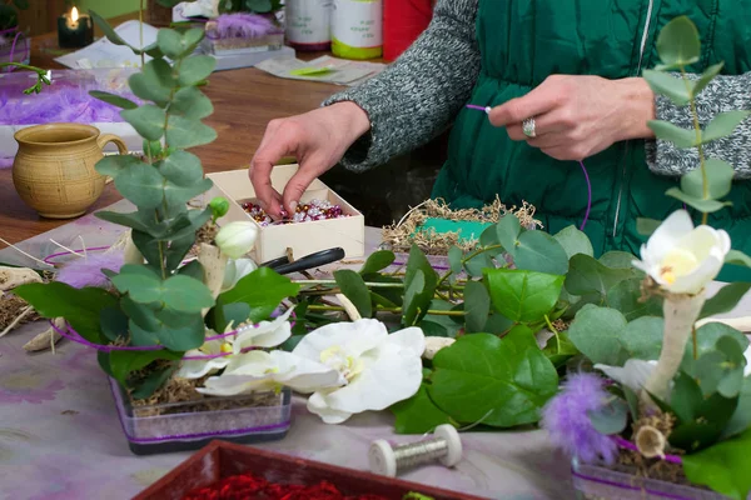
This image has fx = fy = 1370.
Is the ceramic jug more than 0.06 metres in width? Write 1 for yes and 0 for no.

1

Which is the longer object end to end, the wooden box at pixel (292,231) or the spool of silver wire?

wooden box

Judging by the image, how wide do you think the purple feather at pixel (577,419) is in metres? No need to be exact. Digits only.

0.05

